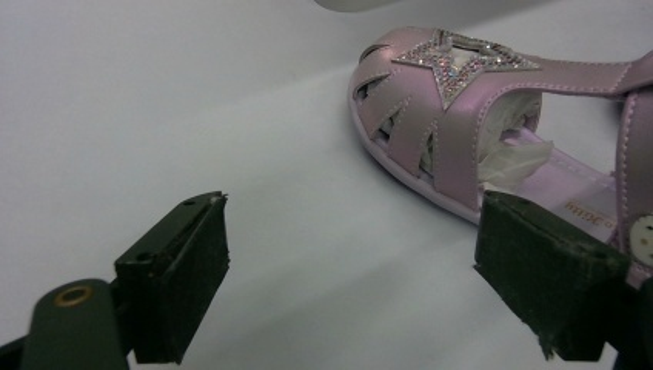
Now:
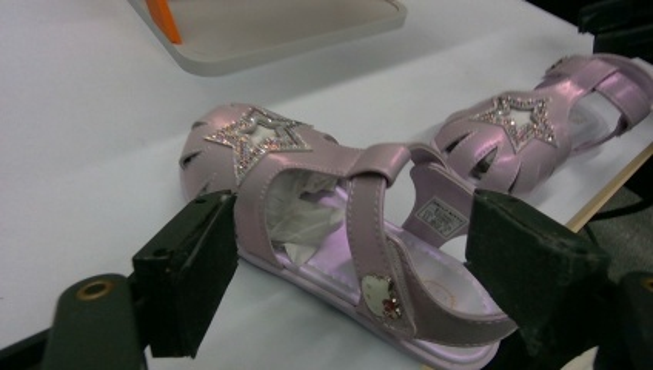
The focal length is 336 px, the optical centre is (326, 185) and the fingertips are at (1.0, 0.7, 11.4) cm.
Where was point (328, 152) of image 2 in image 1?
[567, 70]
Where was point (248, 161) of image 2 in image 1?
[455, 83]
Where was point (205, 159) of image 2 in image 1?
[394, 83]
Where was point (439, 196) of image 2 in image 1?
out of view
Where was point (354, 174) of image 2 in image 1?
[633, 89]
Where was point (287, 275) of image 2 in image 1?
[478, 219]
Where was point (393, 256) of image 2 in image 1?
out of view
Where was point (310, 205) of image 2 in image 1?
[500, 144]
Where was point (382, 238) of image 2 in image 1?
out of view
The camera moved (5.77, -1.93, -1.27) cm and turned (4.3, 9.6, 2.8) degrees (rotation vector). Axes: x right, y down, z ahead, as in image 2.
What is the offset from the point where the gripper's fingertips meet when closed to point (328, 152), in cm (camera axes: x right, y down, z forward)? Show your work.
In image 1: (567, 70)
Lens distortion: small
With the camera's turn undone = (567, 70) rotated by (-4.3, -9.6, -2.8) degrees = (482, 98)
Parallax in x = 482 - 328 = 154 px
Pixels from centre = 482 - 326 = 156 px
Depth = (focal length × move right - pixels from centre × move ahead) / parallax = (336 × 5.77 - 156 × (-1.27)) / 154 = (1938.72 - (-198.12)) / 154 = 2136.84 / 154 = 13.9 cm
Right of the camera = (x - centre x) × depth / focal length = (328 - 326) × 13.9 / 336 = 0.1 cm
Down from the camera = (y - centre y) × depth / focal length = (152 - 185) × 13.9 / 336 = -1.4 cm
From the fingertips = (right, down, depth) - fingertips = (0.1, -1.4, 13.9) - (1.0, 0.7, 11.4) = (-0.9, -2.1, 2.5) cm
Is that point where the fingertips would close? no
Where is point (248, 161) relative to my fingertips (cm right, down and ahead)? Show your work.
In image 1: (455, 83)
Lens distortion: small
With the camera's turn undone = (455, 83) rotated by (-4.3, -9.6, -2.8) degrees = (388, 110)
Parallax in x = 388 - 248 = 140 px
Pixels from centre = 388 - 326 = 62 px
Depth = (focal length × move right - pixels from centre × move ahead) / parallax = (336 × 5.77 - 62 × (-1.27)) / 140 = (1938.72 - (-78.74)) / 140 = 2017.46 / 140 = 14.4 cm
Right of the camera = (x - centre x) × depth / focal length = (248 - 326) × 14.4 / 336 = -3.3 cm
Down from the camera = (y - centre y) × depth / focal length = (161 - 185) × 14.4 / 336 = -1.0 cm
From the fingertips = (right, down, depth) - fingertips = (-3.3, -1.0, 14.4) - (1.0, 0.7, 11.4) = (-4.3, -1.7, 3.0) cm
Is that point where the fingertips would close? no
